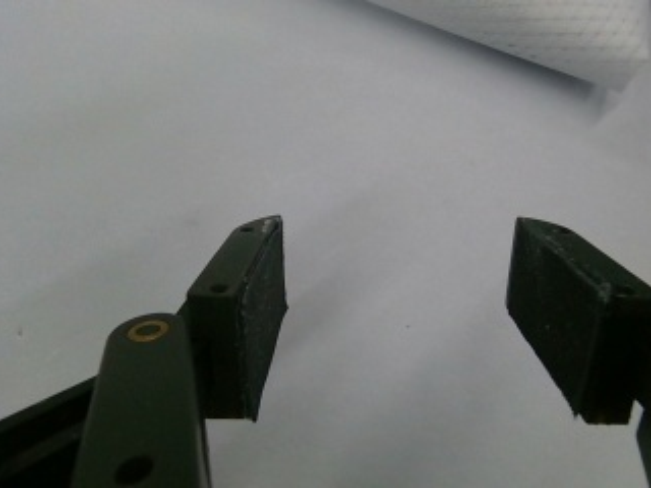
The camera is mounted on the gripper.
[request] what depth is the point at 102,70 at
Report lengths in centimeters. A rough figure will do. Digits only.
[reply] 17
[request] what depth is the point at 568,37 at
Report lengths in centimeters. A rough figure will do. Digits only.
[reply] 18
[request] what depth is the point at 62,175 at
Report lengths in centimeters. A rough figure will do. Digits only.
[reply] 15
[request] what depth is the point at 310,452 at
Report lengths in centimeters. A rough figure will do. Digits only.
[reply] 13
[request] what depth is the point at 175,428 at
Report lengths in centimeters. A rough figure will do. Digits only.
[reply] 5
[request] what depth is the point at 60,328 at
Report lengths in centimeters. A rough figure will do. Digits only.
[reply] 13
